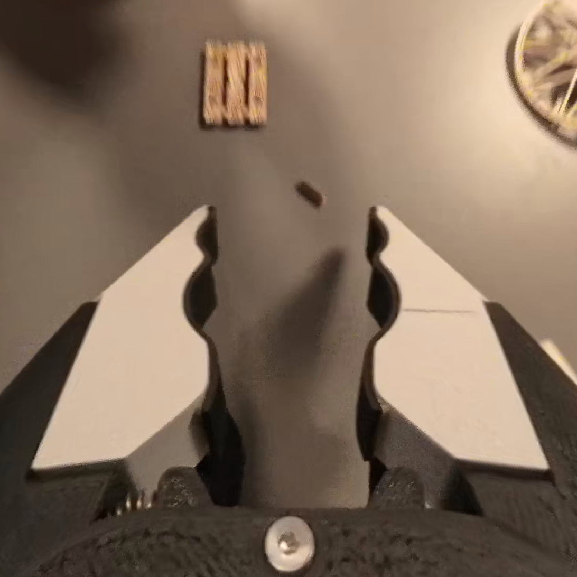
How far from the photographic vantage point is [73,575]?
51mm

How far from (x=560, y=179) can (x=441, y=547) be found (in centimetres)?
16.5

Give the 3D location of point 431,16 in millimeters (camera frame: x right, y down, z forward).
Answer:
(63, -121, 176)

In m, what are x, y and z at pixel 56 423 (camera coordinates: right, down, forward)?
(-0.037, 0.021, 0.071)

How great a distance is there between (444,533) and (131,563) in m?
0.037

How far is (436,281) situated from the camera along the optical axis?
99 millimetres

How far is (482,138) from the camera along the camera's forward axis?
169mm

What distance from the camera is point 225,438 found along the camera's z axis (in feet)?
0.506

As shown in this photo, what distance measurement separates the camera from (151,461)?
2.67 inches

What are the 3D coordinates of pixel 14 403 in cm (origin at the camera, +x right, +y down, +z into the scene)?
(-4.6, 1.9, 7.4)

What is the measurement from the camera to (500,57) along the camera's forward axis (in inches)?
6.84

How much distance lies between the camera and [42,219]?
0.164 meters

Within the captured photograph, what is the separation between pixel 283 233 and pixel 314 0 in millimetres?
108

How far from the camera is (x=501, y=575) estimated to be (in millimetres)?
51

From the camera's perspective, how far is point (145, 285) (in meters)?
0.100
